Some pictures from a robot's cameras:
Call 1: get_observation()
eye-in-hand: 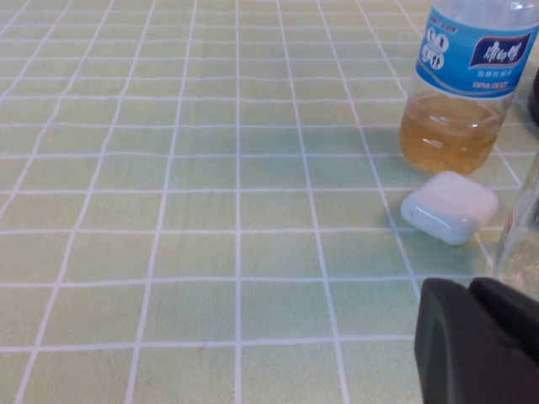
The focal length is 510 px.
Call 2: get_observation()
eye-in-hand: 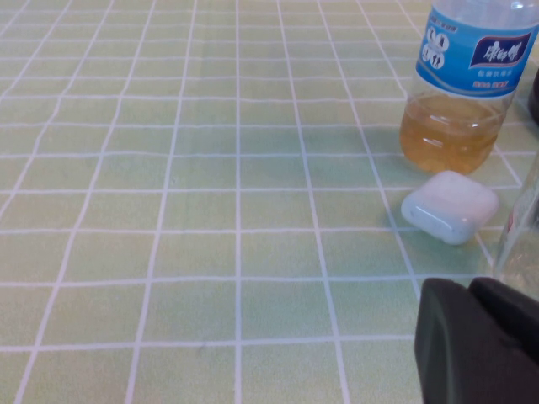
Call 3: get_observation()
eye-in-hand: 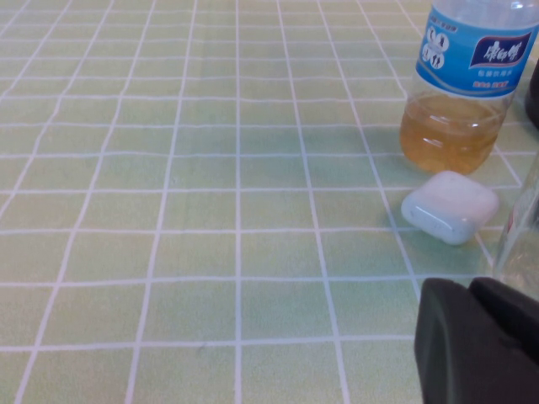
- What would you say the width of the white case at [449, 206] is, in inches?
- The white case at [449, 206]: about 1.7 inches.
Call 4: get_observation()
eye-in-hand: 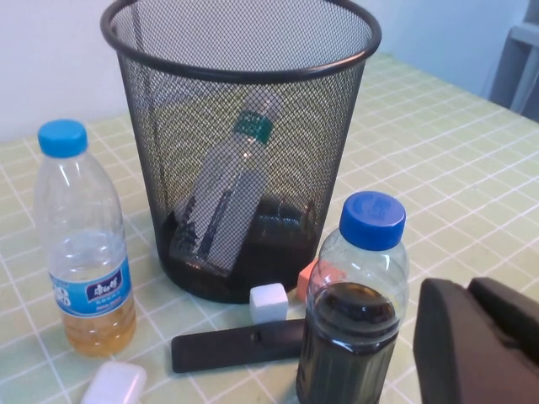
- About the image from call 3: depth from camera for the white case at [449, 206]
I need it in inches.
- The camera is 11.8 inches from the white case at [449, 206].
